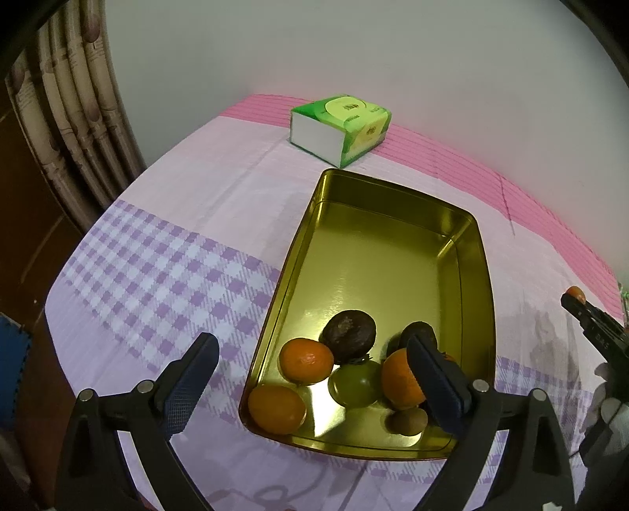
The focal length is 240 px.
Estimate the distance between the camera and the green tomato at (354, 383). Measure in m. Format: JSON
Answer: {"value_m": 0.145}
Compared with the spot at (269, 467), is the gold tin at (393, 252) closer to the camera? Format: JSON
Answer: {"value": false}
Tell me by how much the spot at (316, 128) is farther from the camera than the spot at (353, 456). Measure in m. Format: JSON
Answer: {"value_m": 0.173}
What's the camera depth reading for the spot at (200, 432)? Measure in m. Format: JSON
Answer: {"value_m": 0.139}
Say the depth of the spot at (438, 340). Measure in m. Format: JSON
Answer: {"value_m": 0.193}
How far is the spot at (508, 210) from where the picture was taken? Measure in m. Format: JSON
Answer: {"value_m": 0.312}
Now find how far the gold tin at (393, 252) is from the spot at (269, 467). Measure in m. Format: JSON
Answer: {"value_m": 0.225}
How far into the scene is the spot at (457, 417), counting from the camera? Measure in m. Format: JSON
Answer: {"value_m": 0.057}
